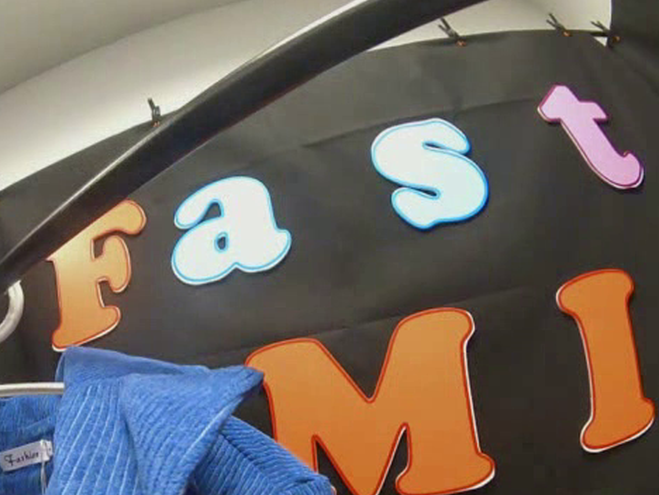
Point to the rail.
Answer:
[269,79]

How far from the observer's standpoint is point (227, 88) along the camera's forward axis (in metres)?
0.172

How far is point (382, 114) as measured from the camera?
0.955 metres

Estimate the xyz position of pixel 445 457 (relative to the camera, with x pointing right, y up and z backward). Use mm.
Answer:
(211, -338, -623)

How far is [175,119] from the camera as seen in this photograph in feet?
0.588

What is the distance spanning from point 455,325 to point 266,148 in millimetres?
561

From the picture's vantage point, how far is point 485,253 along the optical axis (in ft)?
2.517

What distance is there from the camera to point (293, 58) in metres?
0.164

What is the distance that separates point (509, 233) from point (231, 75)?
708 millimetres

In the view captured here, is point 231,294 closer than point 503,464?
No

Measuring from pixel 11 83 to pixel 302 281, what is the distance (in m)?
2.006

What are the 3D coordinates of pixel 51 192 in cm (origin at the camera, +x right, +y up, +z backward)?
(-66.5, 18.1, -95.8)

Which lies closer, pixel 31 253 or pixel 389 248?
pixel 31 253

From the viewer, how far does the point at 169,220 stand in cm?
91.9

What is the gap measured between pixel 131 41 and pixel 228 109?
205.4 cm

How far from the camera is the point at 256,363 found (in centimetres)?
73.9

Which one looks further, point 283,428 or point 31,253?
point 283,428

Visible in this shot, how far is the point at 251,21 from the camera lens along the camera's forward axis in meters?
1.726
